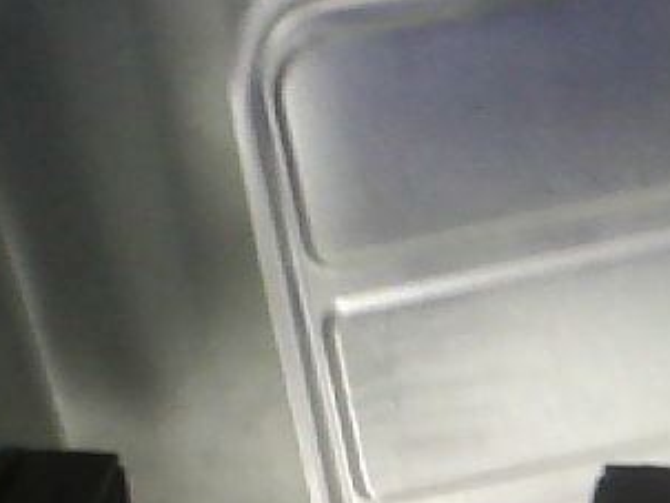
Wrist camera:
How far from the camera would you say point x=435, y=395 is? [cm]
16.1 centimetres
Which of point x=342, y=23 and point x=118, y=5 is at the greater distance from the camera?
point x=118, y=5
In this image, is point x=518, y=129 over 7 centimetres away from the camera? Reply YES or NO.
YES
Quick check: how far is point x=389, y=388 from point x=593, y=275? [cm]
3.7 centimetres
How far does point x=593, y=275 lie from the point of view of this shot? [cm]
17.0 centimetres
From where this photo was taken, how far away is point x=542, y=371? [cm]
16.6 centimetres
